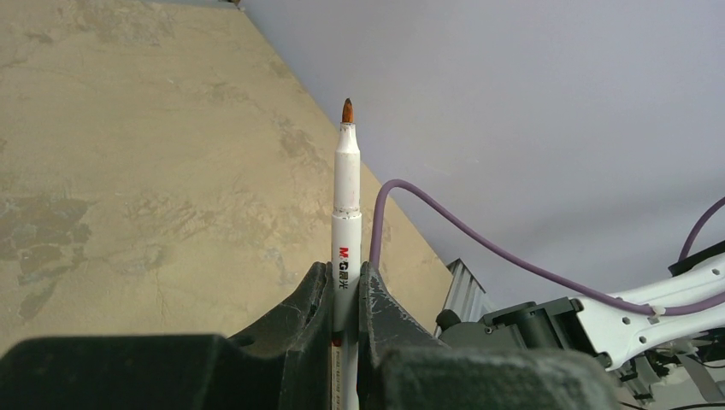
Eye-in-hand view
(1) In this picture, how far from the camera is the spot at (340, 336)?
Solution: About 0.122 metres.
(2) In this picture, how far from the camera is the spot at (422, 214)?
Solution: About 0.813 metres.
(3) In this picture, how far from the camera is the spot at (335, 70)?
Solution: About 0.758 metres.
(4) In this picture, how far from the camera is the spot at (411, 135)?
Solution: About 0.753 metres.
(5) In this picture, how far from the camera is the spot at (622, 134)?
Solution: About 0.616 metres.
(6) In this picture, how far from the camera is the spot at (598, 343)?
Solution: About 0.292 metres.
